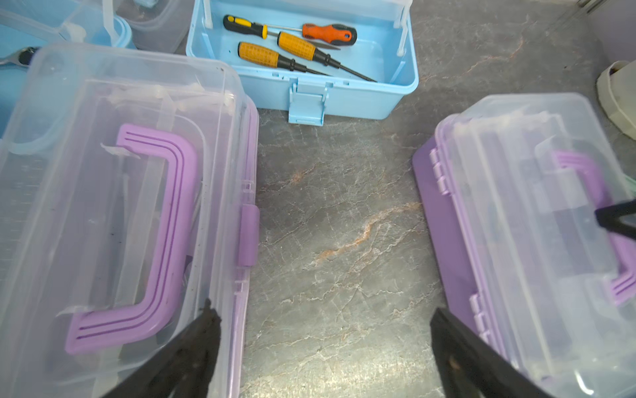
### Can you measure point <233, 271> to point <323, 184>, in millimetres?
160

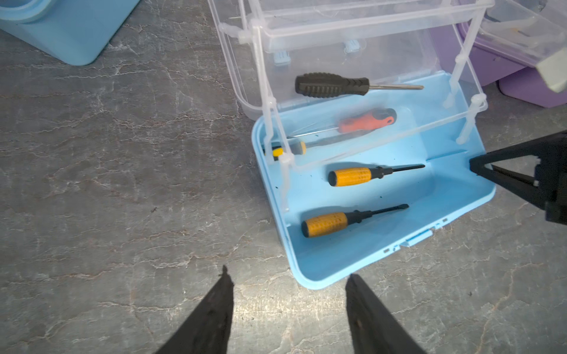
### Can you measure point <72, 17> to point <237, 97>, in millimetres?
158

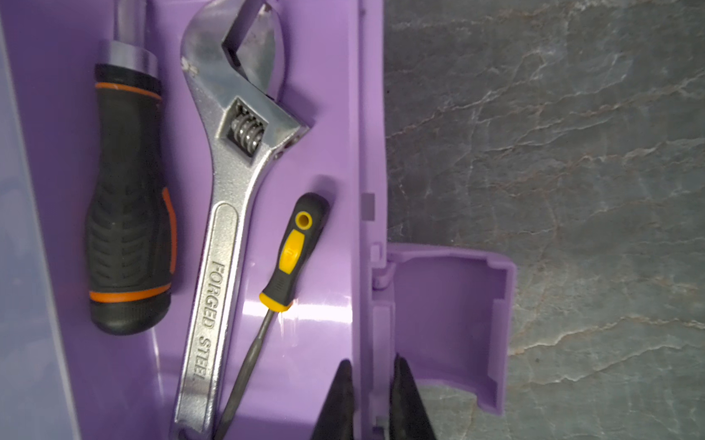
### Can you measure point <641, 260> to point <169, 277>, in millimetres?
229

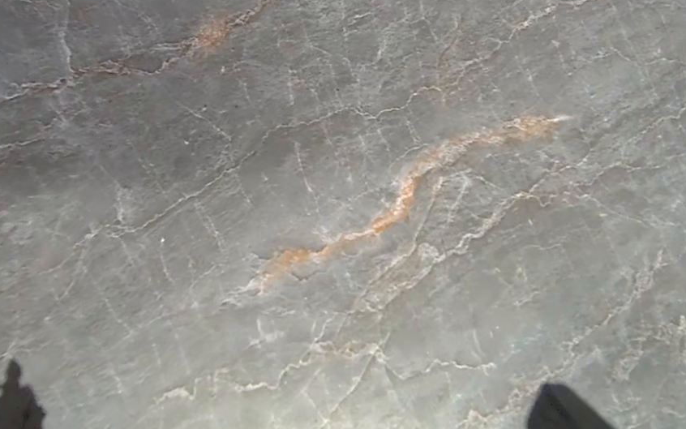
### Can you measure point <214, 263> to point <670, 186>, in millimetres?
244

